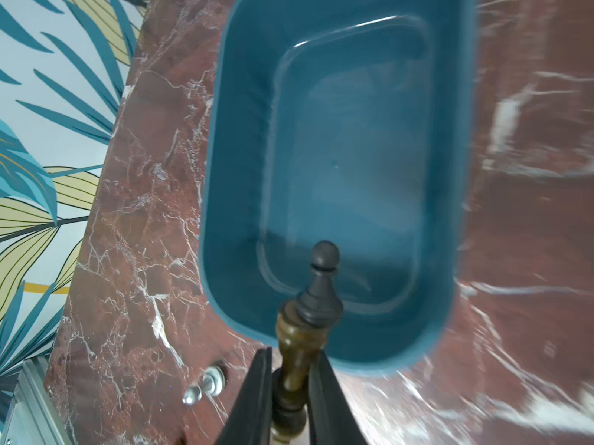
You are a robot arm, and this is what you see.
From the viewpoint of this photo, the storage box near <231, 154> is 0.204 m away.
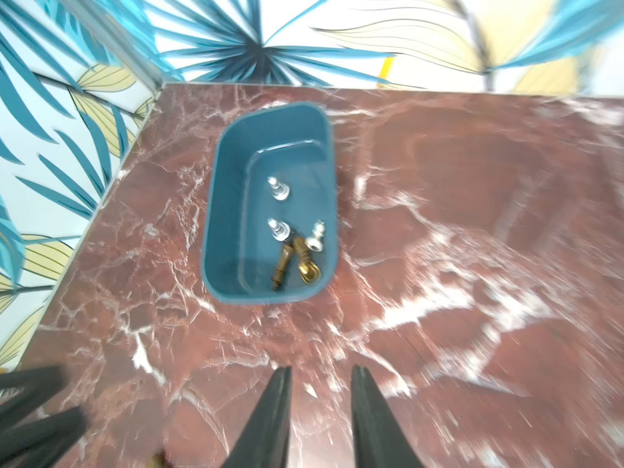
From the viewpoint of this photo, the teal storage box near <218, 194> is 0.359 m away.
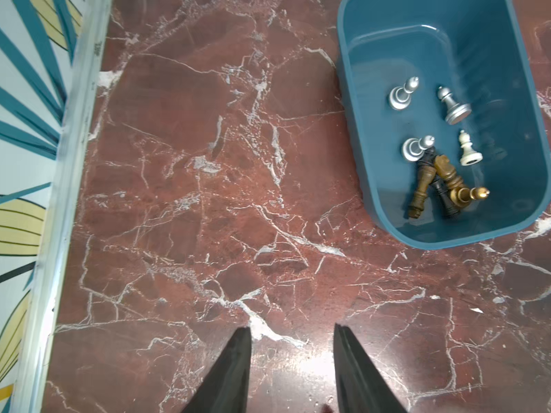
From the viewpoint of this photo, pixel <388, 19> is 0.251 m away.
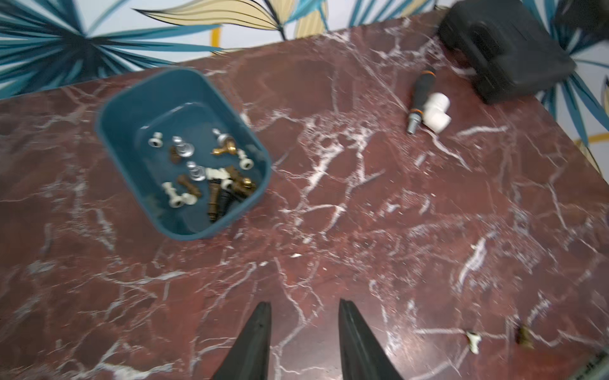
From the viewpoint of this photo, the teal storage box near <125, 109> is 0.323 m away.
